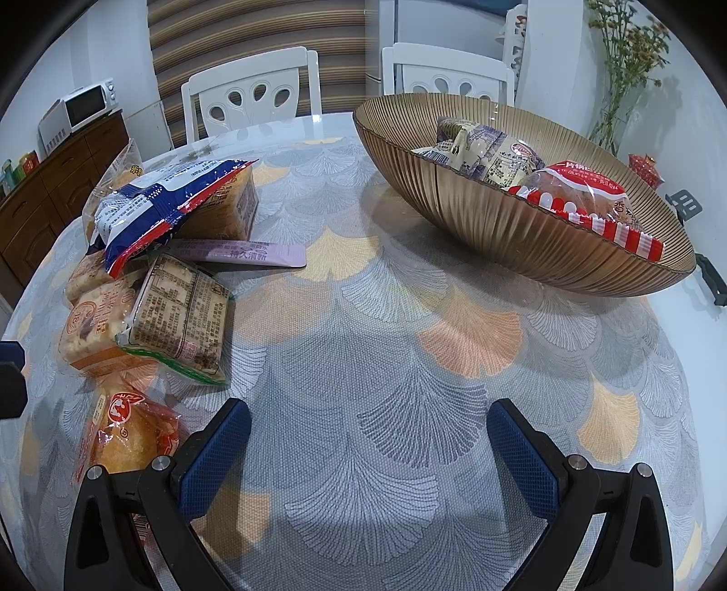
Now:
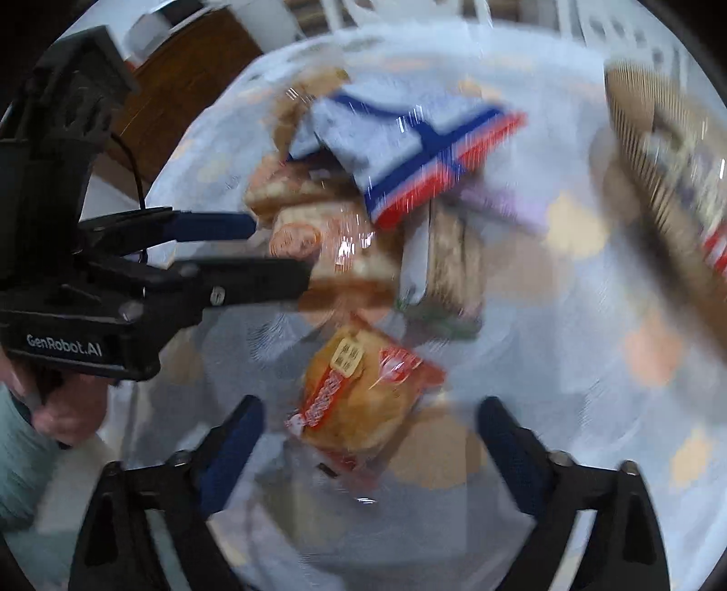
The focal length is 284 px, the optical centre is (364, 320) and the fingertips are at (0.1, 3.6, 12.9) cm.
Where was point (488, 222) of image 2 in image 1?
[246, 277]
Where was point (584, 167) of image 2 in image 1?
[356, 203]
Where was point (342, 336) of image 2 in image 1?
[101, 393]
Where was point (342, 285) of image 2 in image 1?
[109, 348]
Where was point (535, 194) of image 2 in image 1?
[297, 237]
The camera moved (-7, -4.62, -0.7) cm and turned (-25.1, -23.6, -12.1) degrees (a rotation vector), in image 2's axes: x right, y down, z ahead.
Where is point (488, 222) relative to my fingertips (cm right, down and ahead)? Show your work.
Same point in image 1: (246, 277)
Lens distortion: too large to triangulate
Depth ≈ 15.6 cm
Right of the camera ≈ 7.7 cm
Down from the camera ≈ -6.1 cm
Offset = (right, down, depth) - fingertips = (7.7, -6.1, 15.6) - (0.1, 3.6, 12.9) = (7.6, -9.7, 2.7) cm
Would the fingertips close on that exact spot? no
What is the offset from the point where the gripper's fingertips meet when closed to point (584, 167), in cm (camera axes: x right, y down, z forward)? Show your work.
Same point in image 1: (356, 203)
Lens distortion: too large to triangulate
Depth ≈ 13.9 cm
Right of the camera ≈ 16.5 cm
Down from the camera ≈ -11.5 cm
Offset = (right, down, depth) - fingertips = (16.5, -11.5, 13.9) - (0.1, 3.6, 12.9) = (16.4, -15.1, 1.0) cm
Would the fingertips close on that exact spot? no
